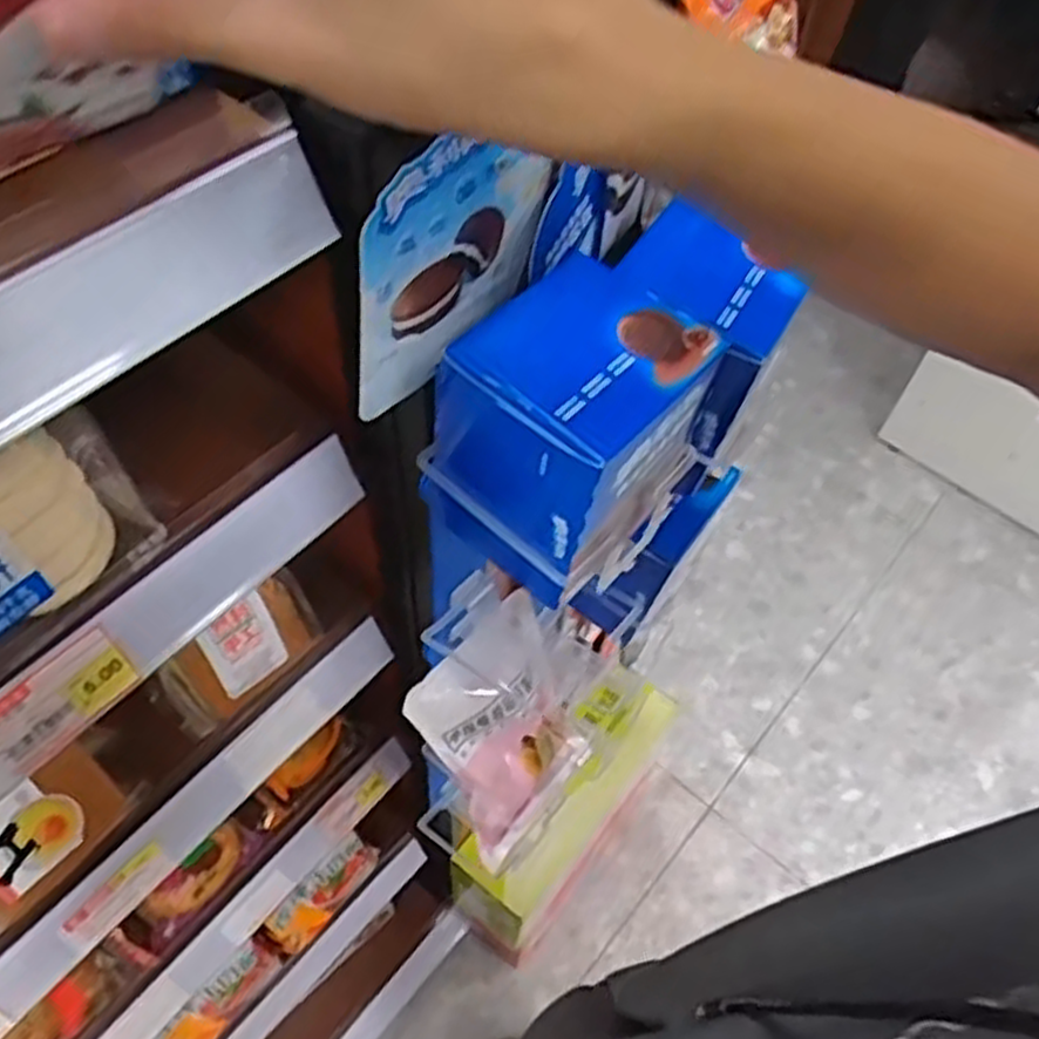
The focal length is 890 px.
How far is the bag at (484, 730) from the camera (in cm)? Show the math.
Edges: (522, 590), (495, 870)
Real size: about 20.6 cm
Apparent size = sqrt((522 - 495)^2 + (870 - 590)^2) = 281 px
Distance from the camera = focal length * real size / apparent size = 890 * 20.6 / 281 = 65.2 cm
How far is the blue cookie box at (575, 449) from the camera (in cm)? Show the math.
Edges: (648, 296), (479, 552)
Real size: about 13.4 cm
Apparent size = sqrt((648 - 479)^2 + (552 - 296)^2) = 307 px
Distance from the camera = focal length * real size / apparent size = 890 * 13.4 / 307 = 38.8 cm
